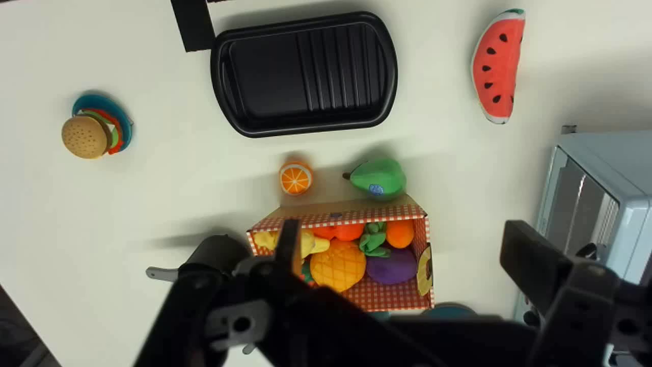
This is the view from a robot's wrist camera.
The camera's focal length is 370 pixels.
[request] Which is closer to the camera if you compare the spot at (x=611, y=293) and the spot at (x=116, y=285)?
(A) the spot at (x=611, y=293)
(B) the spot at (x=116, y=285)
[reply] (A) the spot at (x=611, y=293)
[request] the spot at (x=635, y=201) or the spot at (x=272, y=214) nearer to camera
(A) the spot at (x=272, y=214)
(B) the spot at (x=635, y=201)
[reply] (B) the spot at (x=635, y=201)
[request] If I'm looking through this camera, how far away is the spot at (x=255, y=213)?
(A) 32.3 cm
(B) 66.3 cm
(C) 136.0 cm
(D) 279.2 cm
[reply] (B) 66.3 cm
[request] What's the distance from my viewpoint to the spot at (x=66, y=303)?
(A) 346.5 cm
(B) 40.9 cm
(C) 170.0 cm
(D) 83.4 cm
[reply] (D) 83.4 cm
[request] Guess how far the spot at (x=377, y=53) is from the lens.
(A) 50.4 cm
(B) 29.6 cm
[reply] (A) 50.4 cm
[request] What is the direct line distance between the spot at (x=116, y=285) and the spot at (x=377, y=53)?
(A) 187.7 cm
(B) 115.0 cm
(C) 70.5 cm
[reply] (C) 70.5 cm
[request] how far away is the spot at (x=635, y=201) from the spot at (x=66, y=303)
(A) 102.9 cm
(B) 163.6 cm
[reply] (A) 102.9 cm
